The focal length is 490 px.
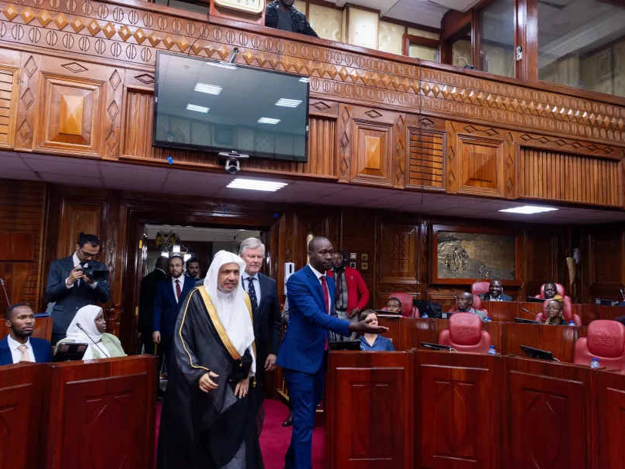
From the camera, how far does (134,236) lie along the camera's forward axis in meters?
6.63

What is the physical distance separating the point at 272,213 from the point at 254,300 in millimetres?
3666

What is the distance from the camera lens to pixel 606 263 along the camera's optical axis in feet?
28.7

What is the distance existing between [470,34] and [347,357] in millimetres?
8139

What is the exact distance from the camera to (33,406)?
2.77m

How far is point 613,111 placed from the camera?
7.34 meters

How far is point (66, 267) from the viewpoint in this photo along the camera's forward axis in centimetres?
440

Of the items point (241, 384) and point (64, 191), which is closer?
point (241, 384)

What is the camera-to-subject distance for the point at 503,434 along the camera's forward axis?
3.34 meters

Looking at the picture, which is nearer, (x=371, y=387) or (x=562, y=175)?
(x=371, y=387)

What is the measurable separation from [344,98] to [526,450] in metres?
4.19

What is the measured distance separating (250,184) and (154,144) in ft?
4.36

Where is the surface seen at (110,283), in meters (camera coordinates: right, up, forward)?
(-2.57, -0.62, 6.33)

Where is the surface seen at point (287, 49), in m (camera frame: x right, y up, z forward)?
(-0.29, 2.14, 5.64)

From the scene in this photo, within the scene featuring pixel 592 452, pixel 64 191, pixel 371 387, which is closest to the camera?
pixel 592 452

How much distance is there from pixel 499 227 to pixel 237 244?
8.39 meters

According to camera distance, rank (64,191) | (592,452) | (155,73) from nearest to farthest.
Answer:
(592,452)
(155,73)
(64,191)

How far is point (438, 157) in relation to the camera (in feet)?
20.5

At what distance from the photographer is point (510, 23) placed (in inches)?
305

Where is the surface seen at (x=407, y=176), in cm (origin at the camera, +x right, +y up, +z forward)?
(120, 73, 607)

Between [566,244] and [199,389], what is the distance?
836cm

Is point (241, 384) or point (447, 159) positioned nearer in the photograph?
point (241, 384)

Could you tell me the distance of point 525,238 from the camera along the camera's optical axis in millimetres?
8913
